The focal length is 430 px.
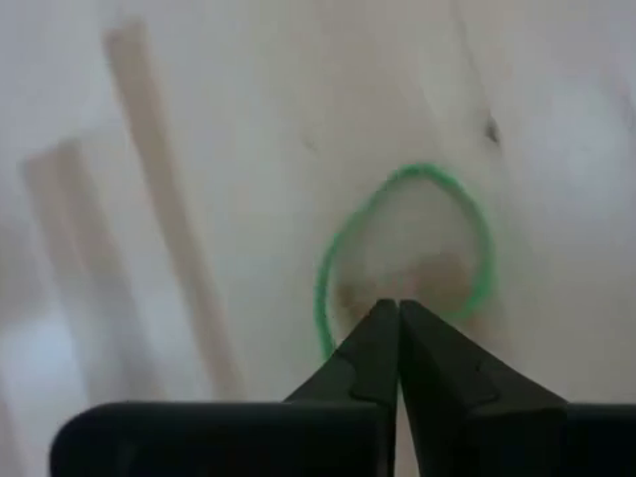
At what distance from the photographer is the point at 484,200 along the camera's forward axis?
0.354 ft

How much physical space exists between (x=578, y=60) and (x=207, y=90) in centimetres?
10.2

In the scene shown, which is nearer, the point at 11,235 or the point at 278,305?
the point at 278,305

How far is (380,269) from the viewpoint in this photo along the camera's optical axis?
0.116 meters

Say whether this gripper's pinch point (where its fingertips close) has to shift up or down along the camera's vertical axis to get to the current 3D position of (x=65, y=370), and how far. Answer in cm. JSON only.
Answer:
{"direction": "down", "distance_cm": 2.4}

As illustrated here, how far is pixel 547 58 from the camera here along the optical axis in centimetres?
10.3

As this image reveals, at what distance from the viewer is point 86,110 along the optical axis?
0.144 m

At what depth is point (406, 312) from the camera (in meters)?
0.095

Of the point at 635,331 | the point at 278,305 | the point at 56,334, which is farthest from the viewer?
the point at 56,334

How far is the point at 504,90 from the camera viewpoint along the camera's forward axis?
106 millimetres

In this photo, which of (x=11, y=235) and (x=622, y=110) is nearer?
(x=622, y=110)

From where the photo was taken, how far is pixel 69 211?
0.481 ft

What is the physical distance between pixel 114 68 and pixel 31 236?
2.46 inches

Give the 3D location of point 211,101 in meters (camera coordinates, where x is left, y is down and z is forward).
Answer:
(0.031, -0.041, 0.131)

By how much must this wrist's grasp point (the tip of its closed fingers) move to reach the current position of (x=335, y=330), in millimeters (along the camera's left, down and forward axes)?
(15, 7, 12)

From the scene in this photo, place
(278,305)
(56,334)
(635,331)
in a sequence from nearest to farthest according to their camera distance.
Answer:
1. (635,331)
2. (278,305)
3. (56,334)

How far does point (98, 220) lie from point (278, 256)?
6.2 cm

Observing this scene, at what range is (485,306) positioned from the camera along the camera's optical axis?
0.354 feet

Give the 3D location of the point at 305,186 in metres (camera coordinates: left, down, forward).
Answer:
(0.003, -0.015, 0.122)

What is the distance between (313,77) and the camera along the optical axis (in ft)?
0.399

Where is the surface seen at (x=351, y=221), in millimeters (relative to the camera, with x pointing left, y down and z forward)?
(-10, -5, 119)

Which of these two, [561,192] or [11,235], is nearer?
[561,192]

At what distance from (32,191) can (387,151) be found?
11.9 centimetres

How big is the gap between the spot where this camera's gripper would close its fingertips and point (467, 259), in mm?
23

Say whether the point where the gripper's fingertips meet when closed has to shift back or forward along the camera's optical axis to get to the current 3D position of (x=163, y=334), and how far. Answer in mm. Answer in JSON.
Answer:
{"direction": "forward", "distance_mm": 29}

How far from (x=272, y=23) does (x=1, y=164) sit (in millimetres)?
105

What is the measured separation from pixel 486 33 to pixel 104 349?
147 mm
